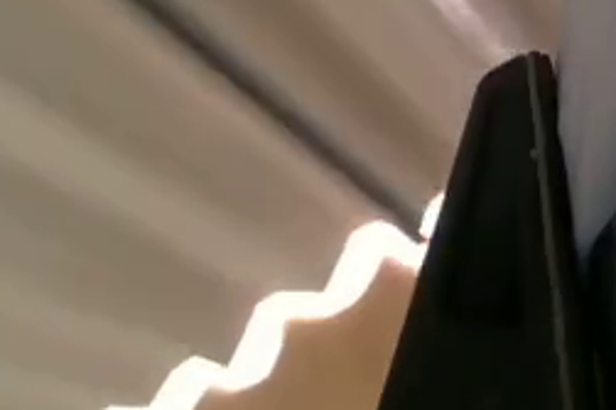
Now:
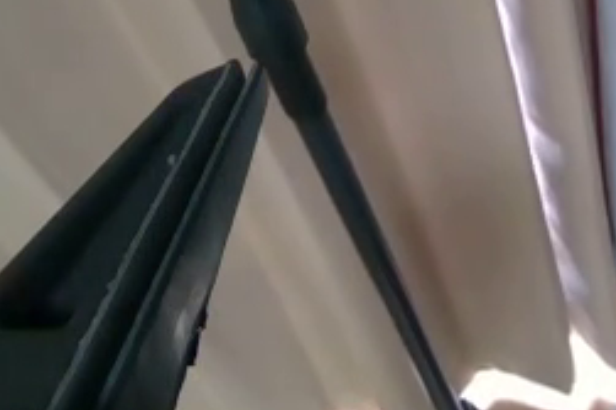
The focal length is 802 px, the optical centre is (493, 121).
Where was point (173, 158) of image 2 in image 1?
on the gripper
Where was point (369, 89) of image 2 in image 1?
out of view
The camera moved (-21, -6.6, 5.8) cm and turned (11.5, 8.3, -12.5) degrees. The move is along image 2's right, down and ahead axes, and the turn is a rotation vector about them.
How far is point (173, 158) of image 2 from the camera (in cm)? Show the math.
Same point in image 1: it moves with the camera, so can't triangulate
Depth ~ 17.0 cm
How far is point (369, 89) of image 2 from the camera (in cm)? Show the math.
Same point in image 1: out of view, so can't triangulate
Depth ~ 72.1 cm
